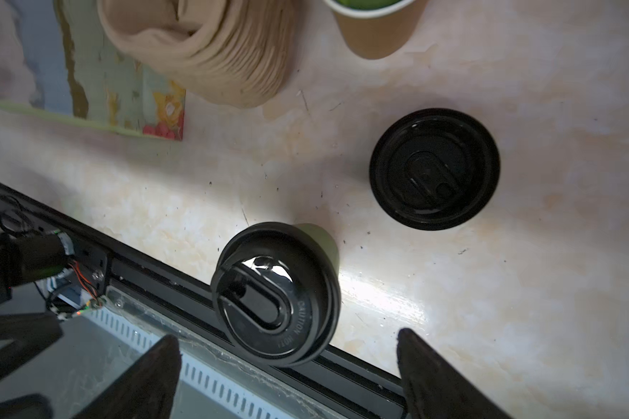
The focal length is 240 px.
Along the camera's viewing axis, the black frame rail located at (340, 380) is 26.3 cm out.
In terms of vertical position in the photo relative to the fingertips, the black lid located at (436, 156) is further up.
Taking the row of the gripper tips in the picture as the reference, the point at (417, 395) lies below it.
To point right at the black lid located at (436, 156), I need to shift 12.4 cm to the right and 3.2 cm up.
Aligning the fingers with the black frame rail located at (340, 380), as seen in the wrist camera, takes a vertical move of 18.8 cm down.
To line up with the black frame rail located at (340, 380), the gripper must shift right.
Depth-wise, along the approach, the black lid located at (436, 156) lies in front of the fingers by 14.2 cm.
